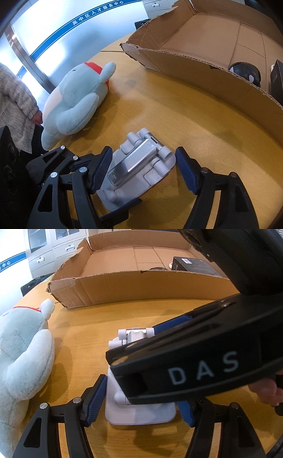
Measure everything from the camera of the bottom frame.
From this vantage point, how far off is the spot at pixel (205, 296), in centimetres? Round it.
The depth is 23 centimetres.
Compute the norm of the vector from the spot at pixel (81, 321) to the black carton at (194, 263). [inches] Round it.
roughly 11 inches
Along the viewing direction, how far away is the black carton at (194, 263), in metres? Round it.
0.23 metres.
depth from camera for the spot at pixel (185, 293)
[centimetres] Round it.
It's roughly 22 centimetres from the lens.
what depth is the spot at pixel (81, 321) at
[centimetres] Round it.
19 centimetres from the camera.
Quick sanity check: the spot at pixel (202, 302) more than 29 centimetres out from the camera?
no
